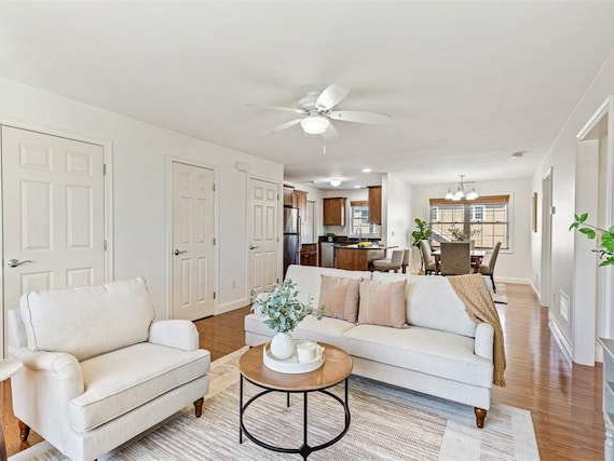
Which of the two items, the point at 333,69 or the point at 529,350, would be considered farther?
the point at 529,350

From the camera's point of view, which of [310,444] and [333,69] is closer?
[310,444]

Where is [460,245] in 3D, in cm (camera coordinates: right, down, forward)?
(255, 25, 571)

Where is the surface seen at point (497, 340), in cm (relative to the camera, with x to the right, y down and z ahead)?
(126, 73, 228)

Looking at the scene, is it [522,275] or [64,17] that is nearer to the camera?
[64,17]

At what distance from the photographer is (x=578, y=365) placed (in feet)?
10.1

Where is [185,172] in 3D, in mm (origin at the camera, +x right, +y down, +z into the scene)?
(-1513, -722, 4163)

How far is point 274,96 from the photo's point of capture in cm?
284

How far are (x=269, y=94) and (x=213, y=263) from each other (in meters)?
2.61

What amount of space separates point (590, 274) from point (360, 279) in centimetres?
198

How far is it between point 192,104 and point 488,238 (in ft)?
24.7

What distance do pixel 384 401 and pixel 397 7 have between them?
2.42 meters

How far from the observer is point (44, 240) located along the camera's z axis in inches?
112

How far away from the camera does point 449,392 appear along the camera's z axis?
2.16 metres

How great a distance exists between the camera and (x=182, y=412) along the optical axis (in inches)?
87.3

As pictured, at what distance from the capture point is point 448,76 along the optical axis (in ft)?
8.17

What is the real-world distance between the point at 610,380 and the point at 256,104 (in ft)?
9.64

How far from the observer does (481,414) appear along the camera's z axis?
6.81ft

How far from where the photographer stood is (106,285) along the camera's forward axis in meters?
2.26

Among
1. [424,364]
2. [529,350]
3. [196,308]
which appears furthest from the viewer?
[196,308]

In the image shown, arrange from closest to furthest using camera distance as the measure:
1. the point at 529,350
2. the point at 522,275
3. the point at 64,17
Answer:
the point at 64,17 → the point at 529,350 → the point at 522,275

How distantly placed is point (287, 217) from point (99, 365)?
205 inches

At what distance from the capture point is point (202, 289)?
14.6 feet
